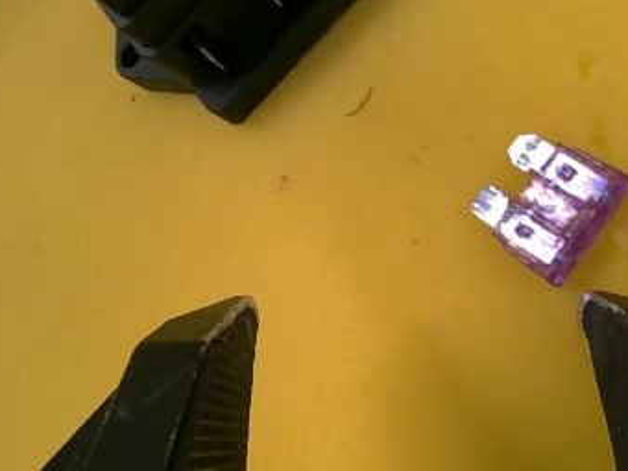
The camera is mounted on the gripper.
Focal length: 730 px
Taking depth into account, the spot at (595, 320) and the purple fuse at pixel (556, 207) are 1.7 centimeters apart.
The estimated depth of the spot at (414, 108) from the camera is 11.9 centimeters.
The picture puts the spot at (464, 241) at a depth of 11.0 centimeters.
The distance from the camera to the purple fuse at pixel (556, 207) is 10.0 centimeters.
